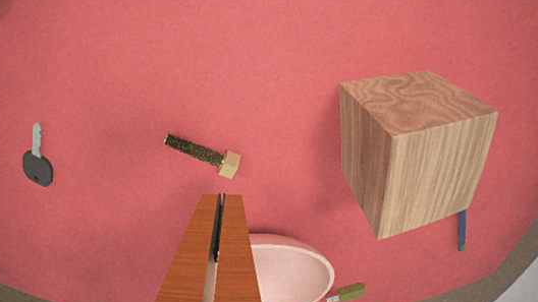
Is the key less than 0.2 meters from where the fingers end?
yes
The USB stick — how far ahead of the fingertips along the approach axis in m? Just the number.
0.034
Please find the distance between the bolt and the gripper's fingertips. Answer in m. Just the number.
0.033
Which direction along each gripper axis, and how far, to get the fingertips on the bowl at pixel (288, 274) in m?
0.037 to the right, 0.117 down, 0.036 forward
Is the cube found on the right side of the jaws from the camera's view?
yes
